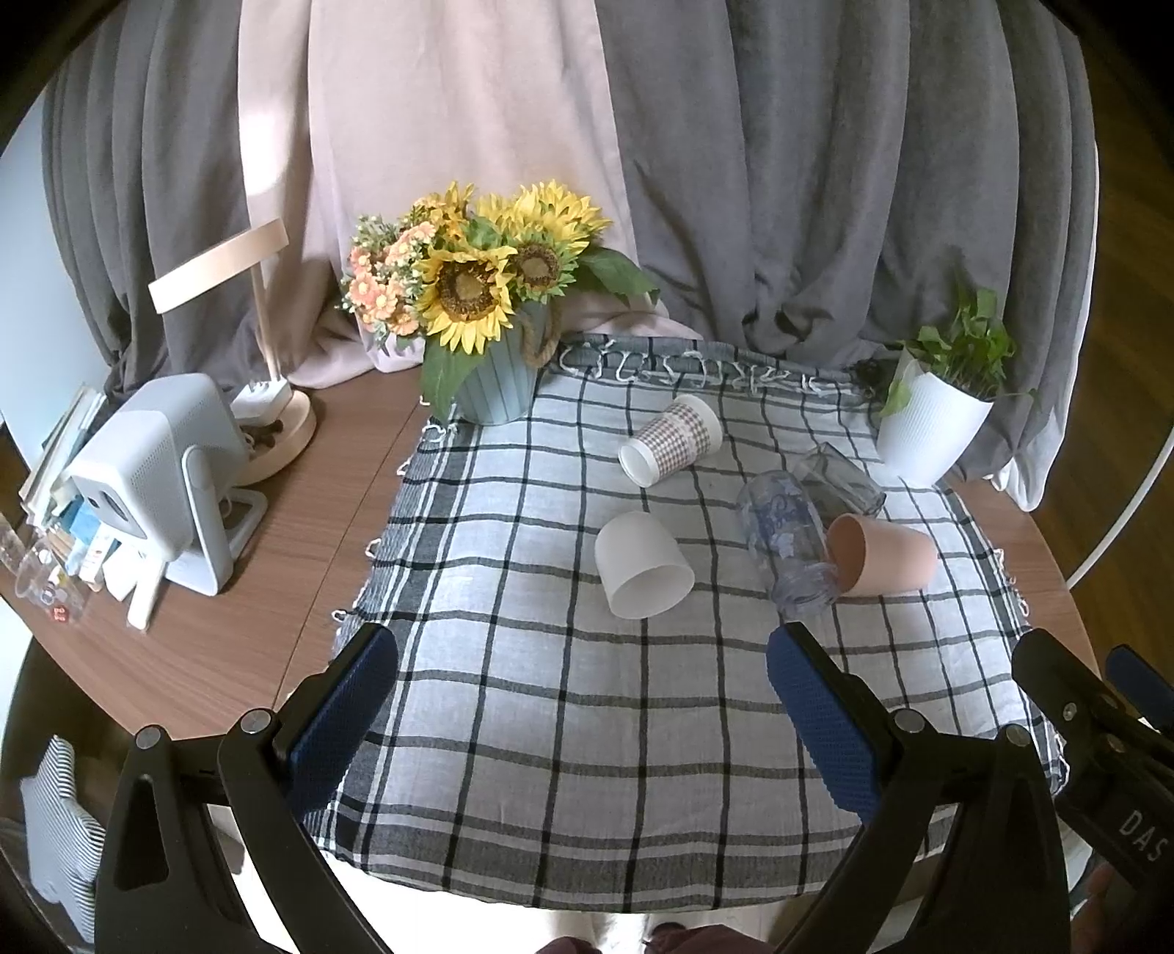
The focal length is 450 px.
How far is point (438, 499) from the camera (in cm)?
43.9
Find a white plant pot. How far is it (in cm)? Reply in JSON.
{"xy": [927, 435], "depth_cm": 42.4}
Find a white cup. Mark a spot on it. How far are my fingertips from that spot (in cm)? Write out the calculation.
Where the fingertips would meet: at (580, 615), depth ~ 13.1 cm
White cup: at (646, 574), depth ~ 31.6 cm
Forward = object depth - fingertip depth = 31.6 - 13.1 = 18.5 cm
Right of the fingertips ~ 4.6 cm
Down from the fingertips ~ 2.0 cm
Total distance = sqrt(forward**2 + right**2 + down**2) = sqrt(18.5**2 + 4.6**2 + 2.0**2) = 19.2 cm
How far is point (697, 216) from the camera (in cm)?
44.6
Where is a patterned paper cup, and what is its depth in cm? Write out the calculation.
Location: (682, 435)
Edges: (631, 478), (713, 411)
Span in the image = sqrt((713 - 631)**2 + (478 - 411)**2) = 106 px
Physical span ~ 11.0 cm
Depth = focal length * physical span / span in the image = 450 * 11.0 / 106 = 46.7 cm
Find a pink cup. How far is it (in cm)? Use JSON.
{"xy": [878, 558], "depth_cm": 31.9}
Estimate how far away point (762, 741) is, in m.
0.28
